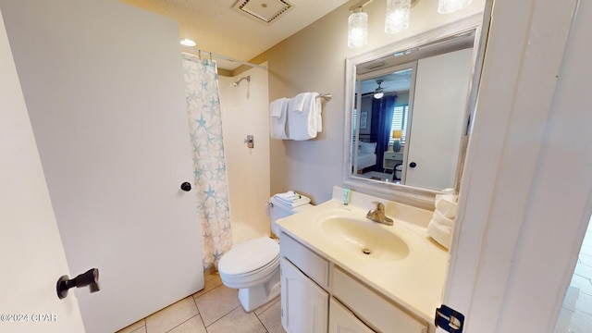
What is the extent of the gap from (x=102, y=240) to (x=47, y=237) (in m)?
0.86

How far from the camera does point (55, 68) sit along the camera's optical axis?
98 centimetres

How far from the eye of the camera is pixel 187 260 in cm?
152

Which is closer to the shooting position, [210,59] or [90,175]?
[90,175]

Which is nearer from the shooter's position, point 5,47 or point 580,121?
point 580,121

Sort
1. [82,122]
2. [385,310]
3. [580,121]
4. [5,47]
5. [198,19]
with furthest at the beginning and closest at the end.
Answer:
[198,19]
[82,122]
[385,310]
[5,47]
[580,121]

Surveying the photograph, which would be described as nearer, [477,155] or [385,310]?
[477,155]

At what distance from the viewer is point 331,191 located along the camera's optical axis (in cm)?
154

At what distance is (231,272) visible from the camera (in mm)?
1313

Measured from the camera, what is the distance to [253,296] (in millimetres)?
1462

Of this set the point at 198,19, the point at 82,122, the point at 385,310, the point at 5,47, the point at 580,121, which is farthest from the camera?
the point at 198,19

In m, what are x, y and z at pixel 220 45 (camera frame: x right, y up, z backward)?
(-0.70, 1.12, -1.85)

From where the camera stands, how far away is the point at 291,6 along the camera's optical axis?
130cm

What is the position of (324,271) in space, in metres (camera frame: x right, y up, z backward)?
(0.12, -0.46, -0.88)

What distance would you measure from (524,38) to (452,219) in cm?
75

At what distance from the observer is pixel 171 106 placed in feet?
4.30

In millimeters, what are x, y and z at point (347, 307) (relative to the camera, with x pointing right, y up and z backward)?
(211, -580, -818)

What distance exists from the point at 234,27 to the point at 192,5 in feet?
1.02

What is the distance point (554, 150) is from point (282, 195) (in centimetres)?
157

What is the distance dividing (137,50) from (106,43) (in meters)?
0.13

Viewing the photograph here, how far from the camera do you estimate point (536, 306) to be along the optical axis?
32cm

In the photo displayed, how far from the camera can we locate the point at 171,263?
1.46m

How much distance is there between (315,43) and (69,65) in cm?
143
